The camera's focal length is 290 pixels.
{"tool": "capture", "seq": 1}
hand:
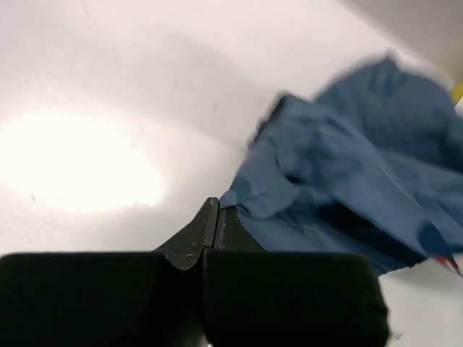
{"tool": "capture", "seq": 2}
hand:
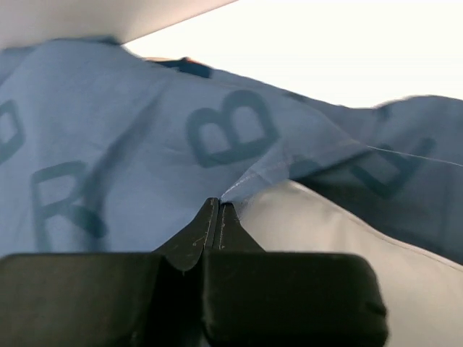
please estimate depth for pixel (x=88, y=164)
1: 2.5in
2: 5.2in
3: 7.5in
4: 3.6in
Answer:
3
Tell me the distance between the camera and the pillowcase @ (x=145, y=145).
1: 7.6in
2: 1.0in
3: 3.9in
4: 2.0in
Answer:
1
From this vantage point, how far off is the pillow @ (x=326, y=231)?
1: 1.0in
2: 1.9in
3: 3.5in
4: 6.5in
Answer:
4
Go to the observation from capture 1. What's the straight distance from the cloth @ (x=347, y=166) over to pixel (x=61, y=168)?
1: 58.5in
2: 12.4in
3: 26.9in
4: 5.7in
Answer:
2
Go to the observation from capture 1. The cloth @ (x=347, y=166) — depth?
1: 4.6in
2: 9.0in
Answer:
2
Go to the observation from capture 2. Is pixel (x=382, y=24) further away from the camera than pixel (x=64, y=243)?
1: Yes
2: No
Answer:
1
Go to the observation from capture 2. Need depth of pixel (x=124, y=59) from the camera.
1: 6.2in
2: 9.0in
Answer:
2
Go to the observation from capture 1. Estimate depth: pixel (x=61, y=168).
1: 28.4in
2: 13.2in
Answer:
2
